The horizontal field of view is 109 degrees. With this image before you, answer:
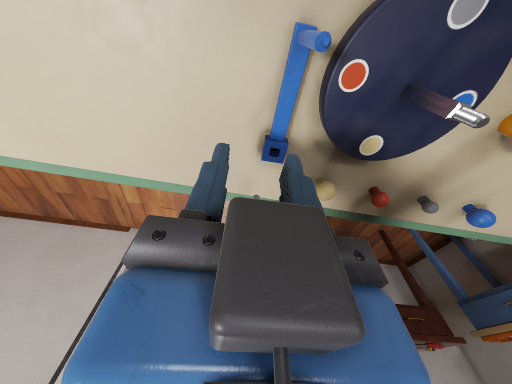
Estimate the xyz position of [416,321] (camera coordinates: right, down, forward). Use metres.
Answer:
(0.939, 0.758, 1.065)

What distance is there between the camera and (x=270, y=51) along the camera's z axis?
0.510 feet

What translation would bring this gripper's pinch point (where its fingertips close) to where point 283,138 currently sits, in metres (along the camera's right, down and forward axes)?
(0.030, -0.033, 0.042)

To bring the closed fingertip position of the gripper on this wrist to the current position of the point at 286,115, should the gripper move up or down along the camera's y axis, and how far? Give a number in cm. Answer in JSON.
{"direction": "up", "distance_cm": 5.2}

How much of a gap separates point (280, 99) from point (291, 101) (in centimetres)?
1.1

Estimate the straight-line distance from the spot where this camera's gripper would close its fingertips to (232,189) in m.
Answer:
0.113

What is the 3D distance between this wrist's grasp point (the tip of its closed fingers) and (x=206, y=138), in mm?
87

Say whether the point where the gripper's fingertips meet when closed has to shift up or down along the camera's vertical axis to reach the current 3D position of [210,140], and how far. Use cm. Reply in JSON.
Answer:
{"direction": "up", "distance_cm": 3.5}

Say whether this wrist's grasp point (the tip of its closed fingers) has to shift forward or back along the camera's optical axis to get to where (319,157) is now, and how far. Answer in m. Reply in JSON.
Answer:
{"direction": "forward", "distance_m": 0.068}

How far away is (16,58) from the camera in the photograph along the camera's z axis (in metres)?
0.162

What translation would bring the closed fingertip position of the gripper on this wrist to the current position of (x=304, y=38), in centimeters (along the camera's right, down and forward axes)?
(3.2, -7.8, -3.5)

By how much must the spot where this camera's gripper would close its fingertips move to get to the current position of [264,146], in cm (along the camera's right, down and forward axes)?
(0.9, -2.5, 4.4)

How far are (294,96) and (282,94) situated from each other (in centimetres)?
1.2

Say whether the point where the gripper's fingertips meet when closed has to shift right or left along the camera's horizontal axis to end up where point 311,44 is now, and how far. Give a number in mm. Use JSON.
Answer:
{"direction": "right", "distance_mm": 32}

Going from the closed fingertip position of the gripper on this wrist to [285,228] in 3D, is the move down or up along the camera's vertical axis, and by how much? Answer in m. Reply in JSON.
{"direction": "down", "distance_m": 0.035}

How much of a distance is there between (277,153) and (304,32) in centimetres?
11.0

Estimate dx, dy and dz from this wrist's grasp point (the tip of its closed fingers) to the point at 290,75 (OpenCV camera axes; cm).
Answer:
(3.0, -7.7, 0.3)

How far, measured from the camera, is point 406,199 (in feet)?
0.884

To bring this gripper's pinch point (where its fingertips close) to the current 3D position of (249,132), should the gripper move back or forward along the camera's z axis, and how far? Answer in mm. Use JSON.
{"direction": "forward", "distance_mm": 48}

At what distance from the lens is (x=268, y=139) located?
0.198 metres
